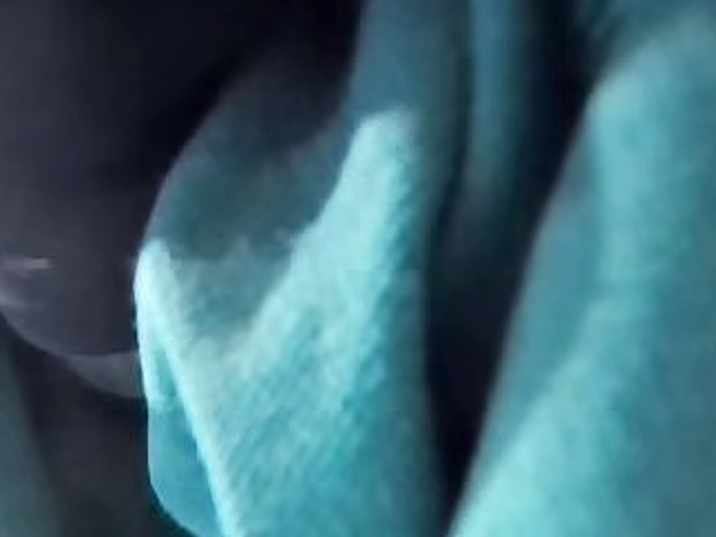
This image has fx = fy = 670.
Query: Determine whether the teal cloth at (650, 365) or the spot at pixel (20, 27) is closer to the camera.
A. the spot at pixel (20, 27) B. the teal cloth at (650, 365)
Result: B
Query: Find the distance between the spot at pixel (608, 127) and the camera.
A. 7.9 cm B. 4.5 cm
Result: B
Query: Give the 3D distance separating the spot at pixel (577, 356) and the teal cloth at (650, 365). Report lengths in cm.
Result: 0.4 cm
Query: Where along the depth axis is the spot at pixel (677, 443), counting from the camera?
A. 4.1 cm B. 7.6 cm
Result: A
Query: depth of the spot at pixel (646, 162)
A. 3.0 cm B. 2.1 cm C. 4.3 cm D. 1.4 cm
Result: C
Query: How long would a straight line from the spot at pixel (646, 162) to the spot at pixel (20, 27) be?
A. 5.7 cm B. 1.2 cm C. 0.6 cm D. 2.7 cm
Result: A
Query: Could you estimate how far the spot at pixel (571, 16) is from the camera?
A. 1.5 cm B. 5.0 cm C. 2.2 cm D. 3.3 cm
Result: B
Query: I'd like the distance from the camera to the spot at pixel (637, 438).
A. 4.1 cm B. 8.7 cm
Result: A
